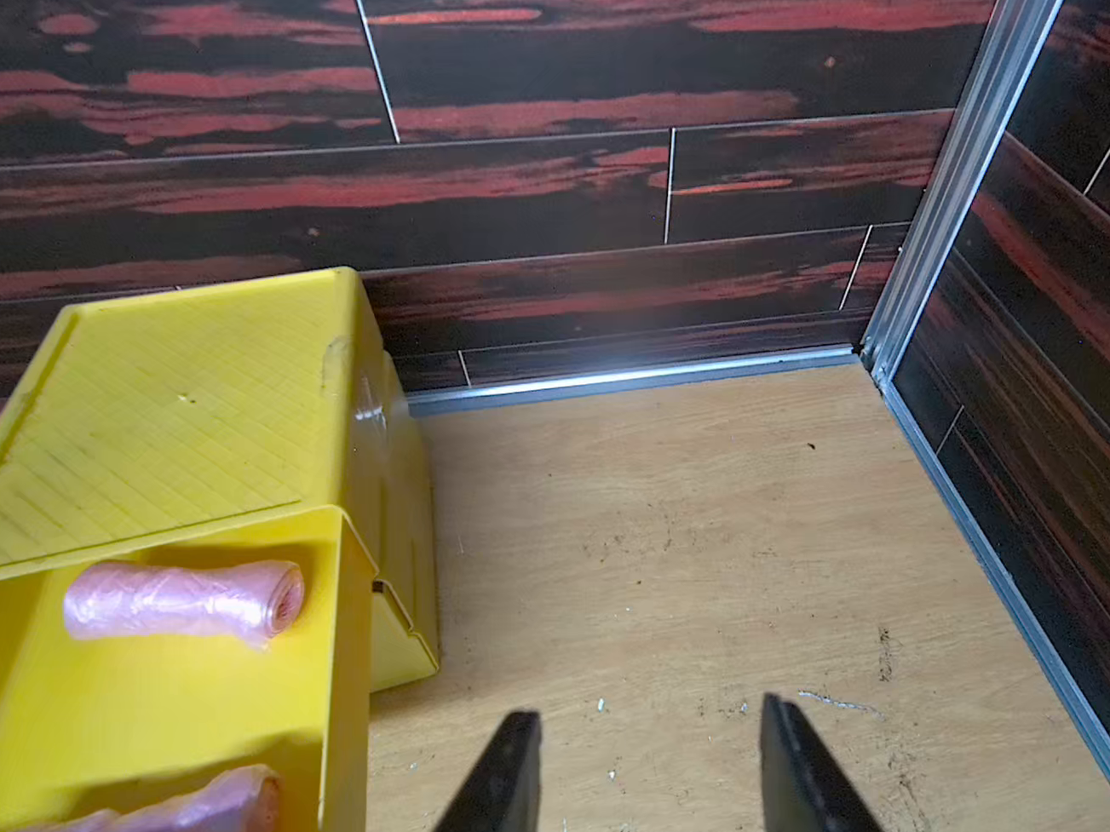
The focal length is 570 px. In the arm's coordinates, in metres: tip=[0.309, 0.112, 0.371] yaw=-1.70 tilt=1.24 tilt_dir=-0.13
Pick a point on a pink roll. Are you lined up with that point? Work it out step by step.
Pink roll: pixel (123, 598)
Spot straight below the gripper: below the image
Error right in the image ≈ -0.261 m
Error up in the image ≈ 0.106 m
Image right, in the arm's axes = (cos(yaw), sin(yaw)) = (cos(-1.70), sin(-1.70)) = (-0.129, -0.992)
Image up, in the arm's axes = (-sin(yaw), cos(yaw)) = (0.992, -0.129)
Move = error right × image right + error up × image up = -0.261 × (-0.129, -0.992) + 0.106 × (0.992, -0.129) = (0.139, 0.245) m
New position = tip + move = (0.309, 0.112) + (0.139, 0.245) = (0.448, 0.357) m
Distance to move = √(0.139² + 0.245²) = 0.282 m
Lined up (within 0.02 m)? 0.282 ≥ 0.02, so no
